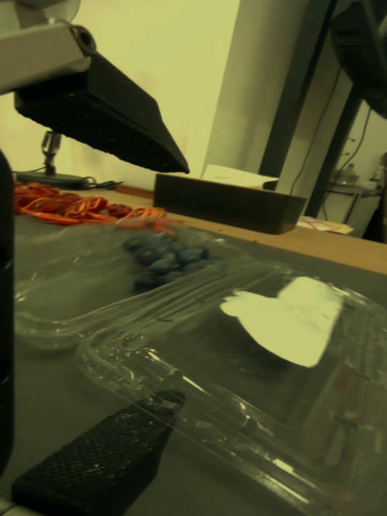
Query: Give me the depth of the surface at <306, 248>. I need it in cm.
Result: 44.0 cm.
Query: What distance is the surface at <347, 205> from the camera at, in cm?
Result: 157.8 cm.
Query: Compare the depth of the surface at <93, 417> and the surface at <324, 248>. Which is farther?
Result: The surface at <324, 248>.
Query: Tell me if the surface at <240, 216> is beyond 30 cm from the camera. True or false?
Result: True.
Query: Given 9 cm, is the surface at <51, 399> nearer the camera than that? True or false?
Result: False.
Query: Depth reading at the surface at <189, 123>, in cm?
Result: 67.8 cm.
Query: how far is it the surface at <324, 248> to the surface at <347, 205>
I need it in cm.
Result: 128.9 cm.
